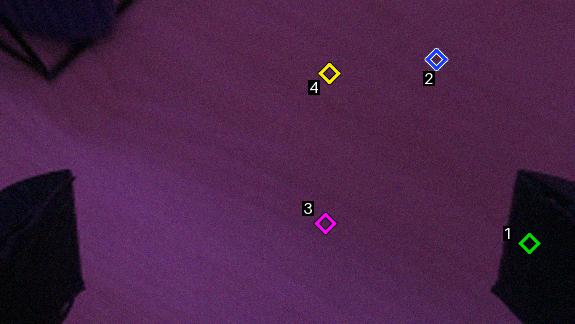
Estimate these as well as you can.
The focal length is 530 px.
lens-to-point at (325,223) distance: 20.6 cm
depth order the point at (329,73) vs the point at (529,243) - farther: the point at (329,73)
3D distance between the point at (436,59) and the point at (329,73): 4.9 cm
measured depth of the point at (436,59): 24.4 cm
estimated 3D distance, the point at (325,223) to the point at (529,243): 12.0 cm
